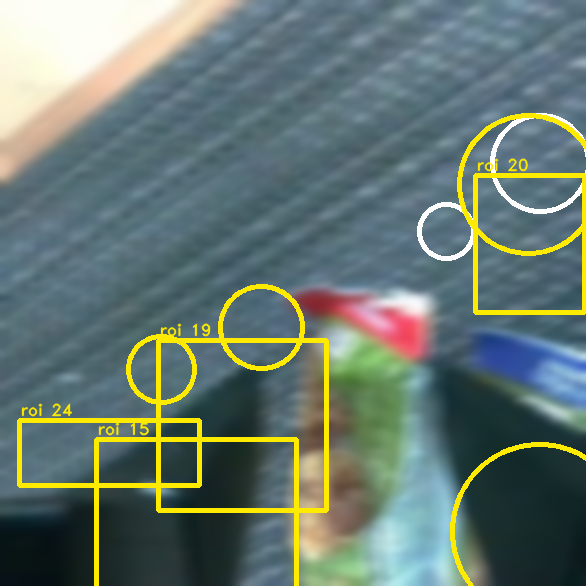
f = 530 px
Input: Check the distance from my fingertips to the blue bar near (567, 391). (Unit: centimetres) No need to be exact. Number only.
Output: 5
